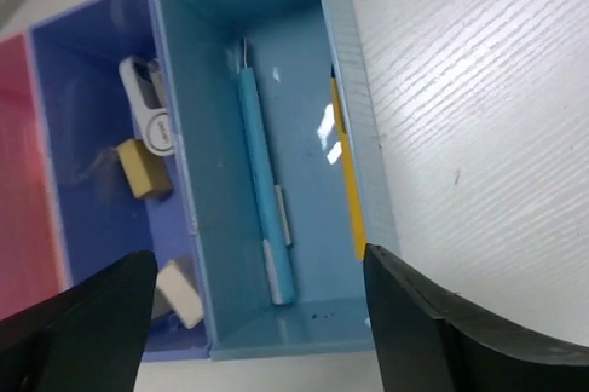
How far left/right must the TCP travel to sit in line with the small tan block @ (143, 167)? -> 6.8 centimetres to the left.
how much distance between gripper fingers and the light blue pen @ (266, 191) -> About 10.7 centimetres.
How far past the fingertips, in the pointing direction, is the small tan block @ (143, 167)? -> Roughly 10.2 centimetres ahead of the tips.
